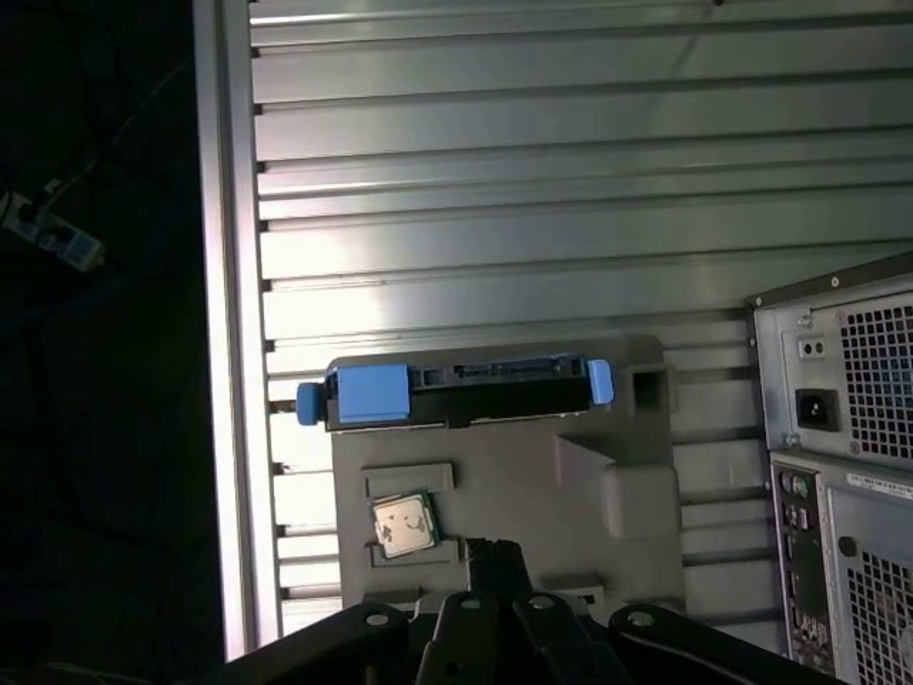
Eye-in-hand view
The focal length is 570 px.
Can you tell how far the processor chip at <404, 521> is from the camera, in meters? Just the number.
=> 0.342
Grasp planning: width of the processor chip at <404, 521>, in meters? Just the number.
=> 0.034
